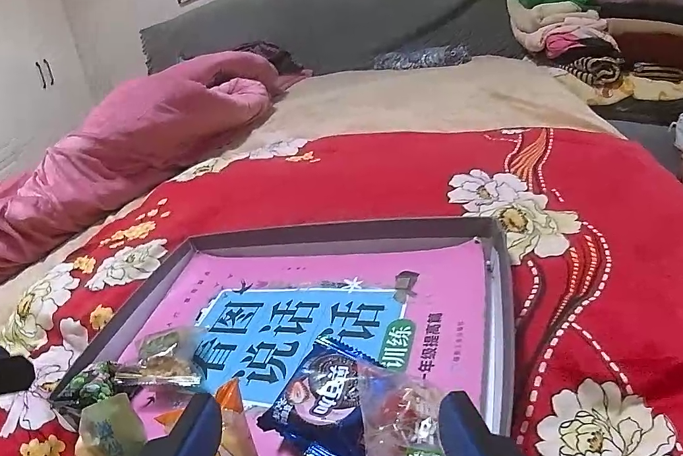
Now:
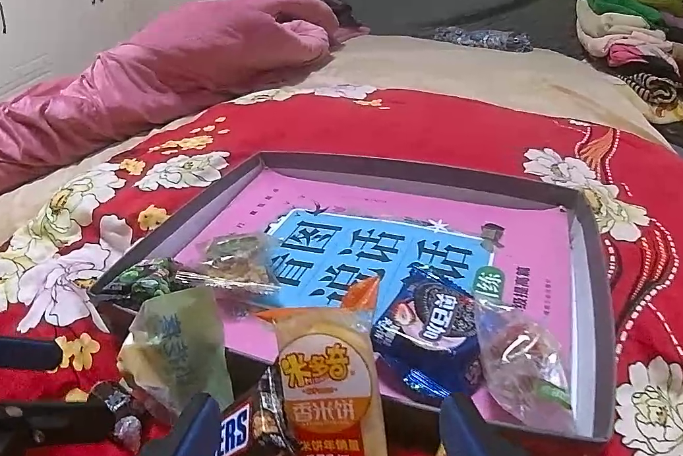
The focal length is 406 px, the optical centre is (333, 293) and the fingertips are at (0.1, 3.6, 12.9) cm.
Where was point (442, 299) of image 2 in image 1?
[334, 372]
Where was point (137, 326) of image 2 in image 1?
[83, 430]
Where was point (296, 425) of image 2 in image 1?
out of view
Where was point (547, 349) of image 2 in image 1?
[420, 415]
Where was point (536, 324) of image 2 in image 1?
[414, 388]
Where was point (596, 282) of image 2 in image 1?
[505, 318]
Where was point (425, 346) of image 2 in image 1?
[314, 421]
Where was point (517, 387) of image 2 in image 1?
[394, 455]
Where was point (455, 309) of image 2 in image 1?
[346, 380]
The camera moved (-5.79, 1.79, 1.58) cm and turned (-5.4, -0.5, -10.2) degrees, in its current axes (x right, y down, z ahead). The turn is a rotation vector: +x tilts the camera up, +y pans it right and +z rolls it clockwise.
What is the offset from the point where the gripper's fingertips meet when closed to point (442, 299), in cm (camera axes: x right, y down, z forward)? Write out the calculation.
Same point in image 1: (334, 372)
Lens distortion: small
Corrected for the turn = (334, 372) rotated by (5.4, 0.5, 10.2) degrees = (327, 332)
Disparity in x = 327 - 442 = -115 px
Pixels from centre = 327 - 333 = -6 px
Depth = (focal length · move right - pixels from centre · move ahead) / disparity = (406 · (-5.79) - (-6) · 1.58) / (-115) = (-2350.74 - (-9.48)) / (-115) = -2341.26 / (-115) = 20.4 cm
Right of the camera ≈ 5.6 cm
Down from the camera ≈ 0.3 cm
From the fingertips = (right, down, depth) - fingertips = (5.6, 0.3, 20.4) - (0.1, 3.6, 12.9) = (5.5, -3.3, 7.5) cm
Would the fingertips close on that exact spot? no
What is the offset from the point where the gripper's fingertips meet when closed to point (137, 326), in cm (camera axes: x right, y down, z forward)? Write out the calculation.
Same point in image 1: (83, 430)
Lens distortion: too large to triangulate
Estimated depth ≈ 18.8 cm
Right of the camera ≈ -9.9 cm
Down from the camera ≈ 1.7 cm
From the fingertips = (right, down, depth) - fingertips = (-9.9, 1.7, 18.8) - (0.1, 3.6, 12.9) = (-10.0, -1.9, 5.9) cm
Would the fingertips close on that exact spot? no
